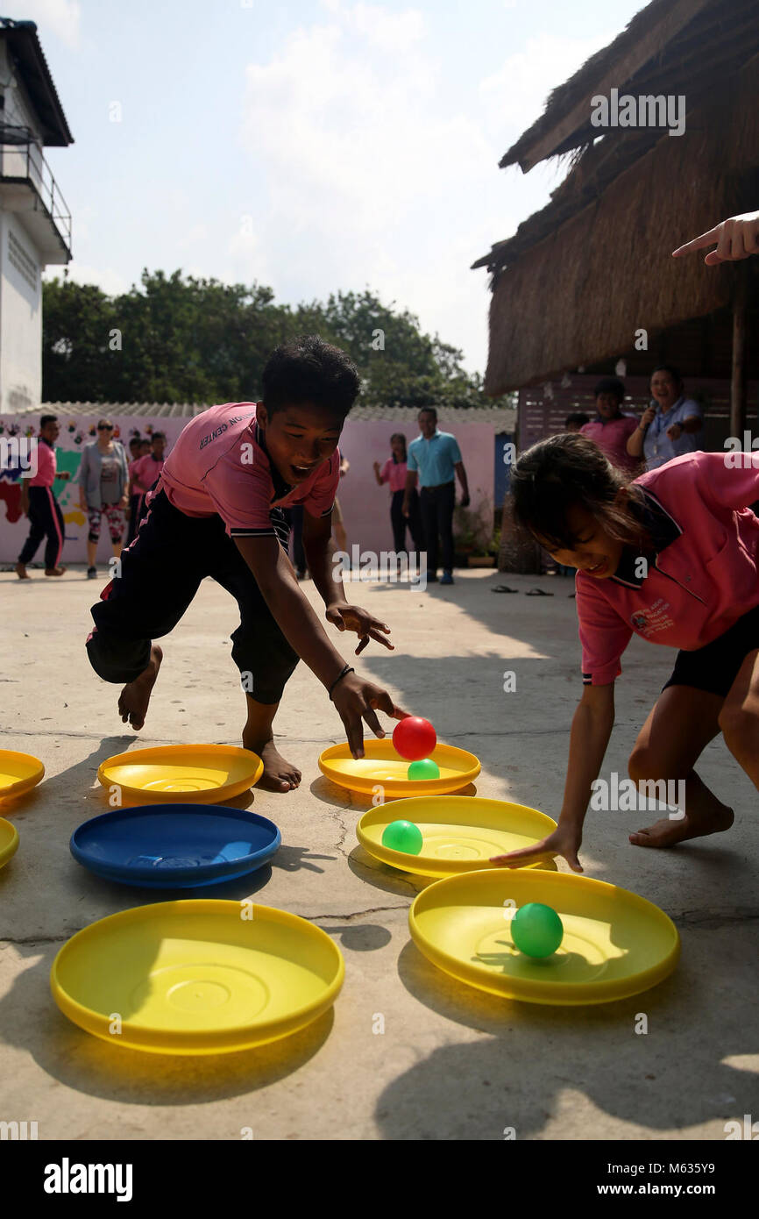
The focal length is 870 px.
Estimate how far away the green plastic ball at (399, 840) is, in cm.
239.5
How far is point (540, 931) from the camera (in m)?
1.786
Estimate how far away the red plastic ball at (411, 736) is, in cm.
271.5
